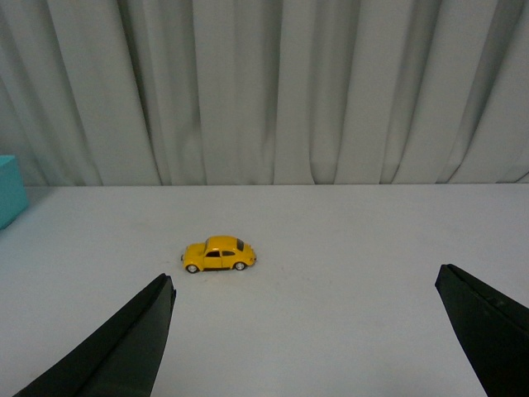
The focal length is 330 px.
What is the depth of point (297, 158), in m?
0.63
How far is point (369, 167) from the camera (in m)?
0.64
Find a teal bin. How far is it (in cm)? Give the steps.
Location: (13, 198)
Edge pixels: (14, 156), (14, 218)
Size in the image = 218 - 156 = 62 px
Physical size ~ 11.3 cm
Distance = focal length * physical size / size in the image = 330 * 11.3 / 62 = 60.1 cm
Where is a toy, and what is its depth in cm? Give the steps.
Location: (223, 252)
Edge pixels: (182, 256), (253, 251)
Size in the image = sqrt((253 - 182)**2 + (256 - 251)**2) = 71 px
Physical size ~ 10.1 cm
Distance = focal length * physical size / size in the image = 330 * 10.1 / 71 = 46.9 cm
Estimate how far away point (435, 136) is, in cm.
60.1
